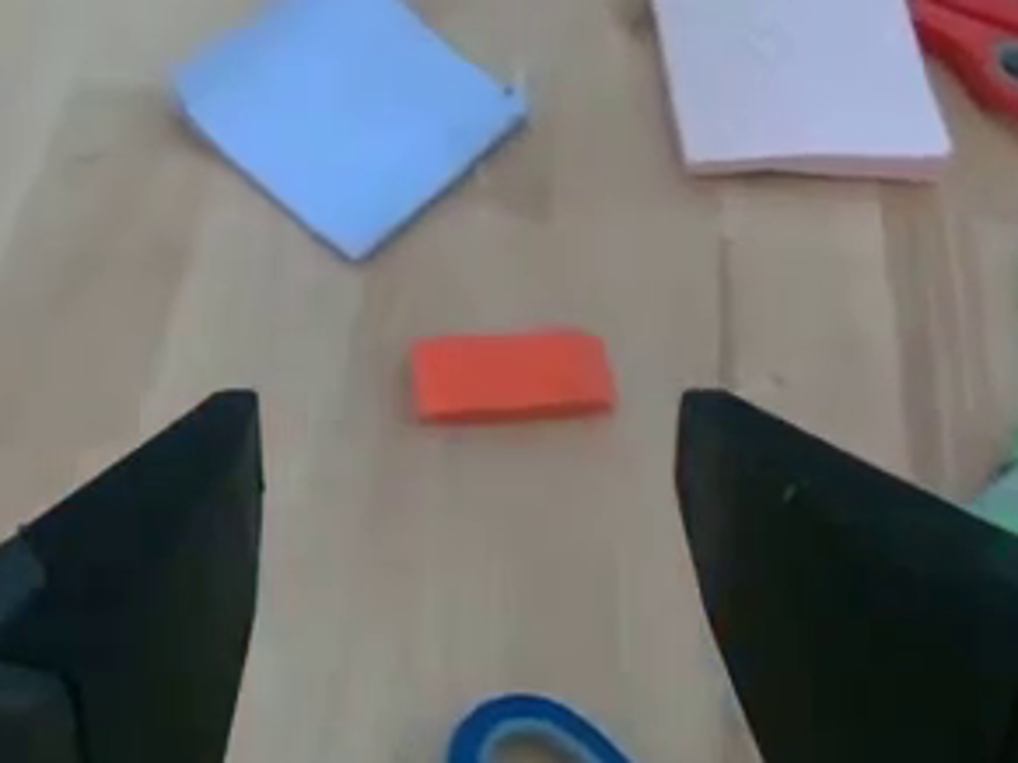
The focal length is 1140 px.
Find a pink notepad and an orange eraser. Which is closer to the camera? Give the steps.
Pink notepad: pixel (788, 33), depth: about 34.1 cm
Orange eraser: pixel (540, 372), depth: about 27.8 cm
Comparison: 27.8 < 34.1
Closer: orange eraser
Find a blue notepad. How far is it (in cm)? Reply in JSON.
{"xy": [337, 99], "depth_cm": 32.5}
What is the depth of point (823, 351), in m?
0.294
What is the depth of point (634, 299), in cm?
29.9
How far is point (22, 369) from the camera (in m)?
0.277
